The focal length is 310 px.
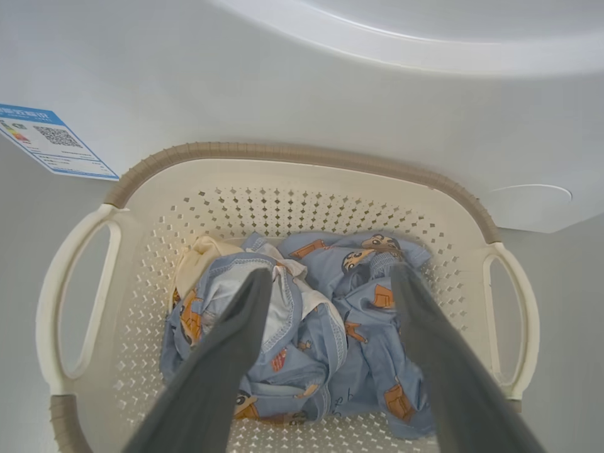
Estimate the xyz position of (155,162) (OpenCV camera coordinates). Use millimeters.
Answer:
(-102, -45, 230)

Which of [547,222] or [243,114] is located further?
[547,222]

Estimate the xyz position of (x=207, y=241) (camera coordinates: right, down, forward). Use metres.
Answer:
(-0.088, 0.015, 0.306)

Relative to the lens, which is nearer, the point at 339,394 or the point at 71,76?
the point at 71,76

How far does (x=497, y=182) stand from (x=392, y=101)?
0.468 ft

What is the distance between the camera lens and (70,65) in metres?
0.179

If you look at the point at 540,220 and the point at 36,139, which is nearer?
the point at 36,139

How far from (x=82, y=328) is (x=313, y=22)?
33.9 centimetres

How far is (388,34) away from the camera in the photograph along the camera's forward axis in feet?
0.505

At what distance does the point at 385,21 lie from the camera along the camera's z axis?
149 mm

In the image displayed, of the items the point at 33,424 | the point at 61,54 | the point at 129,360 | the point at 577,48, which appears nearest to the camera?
the point at 577,48

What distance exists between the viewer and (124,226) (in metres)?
0.220

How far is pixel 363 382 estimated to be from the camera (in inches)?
11.10

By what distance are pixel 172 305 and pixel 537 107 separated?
0.308 metres

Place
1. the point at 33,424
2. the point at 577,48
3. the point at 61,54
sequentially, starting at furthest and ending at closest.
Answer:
the point at 33,424
the point at 61,54
the point at 577,48

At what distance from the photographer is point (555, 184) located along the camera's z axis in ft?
0.807

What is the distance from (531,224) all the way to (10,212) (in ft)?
1.895

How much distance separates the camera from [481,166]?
234 millimetres

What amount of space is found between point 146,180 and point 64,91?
6.9 cm

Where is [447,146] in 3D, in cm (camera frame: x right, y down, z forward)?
(10.5, -5.8, 21.4)

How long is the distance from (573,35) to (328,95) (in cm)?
13.2

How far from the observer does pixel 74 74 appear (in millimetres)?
186

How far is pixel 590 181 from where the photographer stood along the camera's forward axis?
0.236 meters
